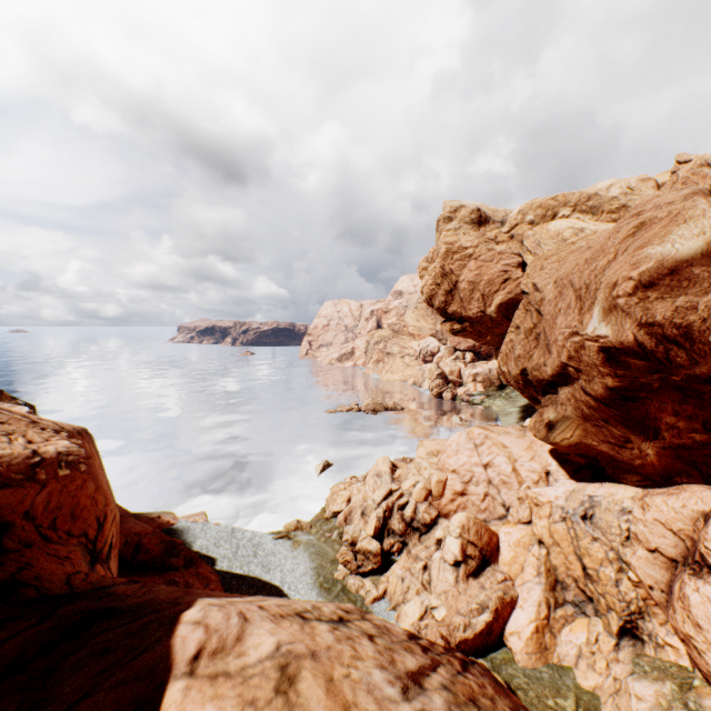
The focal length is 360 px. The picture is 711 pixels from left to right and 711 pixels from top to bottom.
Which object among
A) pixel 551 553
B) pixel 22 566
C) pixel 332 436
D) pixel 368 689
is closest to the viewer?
pixel 368 689

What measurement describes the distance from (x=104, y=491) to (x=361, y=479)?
26848 millimetres

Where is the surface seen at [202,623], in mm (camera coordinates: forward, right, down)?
(5234, -2249, 3950)

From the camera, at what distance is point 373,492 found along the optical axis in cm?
3341

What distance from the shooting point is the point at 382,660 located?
550 centimetres

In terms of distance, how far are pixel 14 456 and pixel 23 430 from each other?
9.67 feet

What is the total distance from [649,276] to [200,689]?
19.6 meters

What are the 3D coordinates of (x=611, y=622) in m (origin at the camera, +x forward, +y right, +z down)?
(19.56, 14.09, 14.70)

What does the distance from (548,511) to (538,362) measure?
9.91m

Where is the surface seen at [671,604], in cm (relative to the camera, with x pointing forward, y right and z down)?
(1602, 1424, 1124)

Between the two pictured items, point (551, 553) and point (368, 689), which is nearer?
point (368, 689)

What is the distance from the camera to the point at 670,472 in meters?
18.9

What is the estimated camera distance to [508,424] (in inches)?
2662

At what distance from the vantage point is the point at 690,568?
16000mm

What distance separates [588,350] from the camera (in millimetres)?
17922

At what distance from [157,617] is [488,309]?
176 feet

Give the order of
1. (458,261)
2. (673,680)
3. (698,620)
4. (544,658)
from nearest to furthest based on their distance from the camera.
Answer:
(698,620), (673,680), (544,658), (458,261)

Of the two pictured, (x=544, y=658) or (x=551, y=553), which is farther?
(x=551, y=553)

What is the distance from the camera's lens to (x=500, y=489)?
28.8 m

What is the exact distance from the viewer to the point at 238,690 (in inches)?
174

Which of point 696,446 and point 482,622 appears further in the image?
point 482,622

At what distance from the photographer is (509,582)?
77.5 feet

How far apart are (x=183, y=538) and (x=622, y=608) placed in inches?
1225
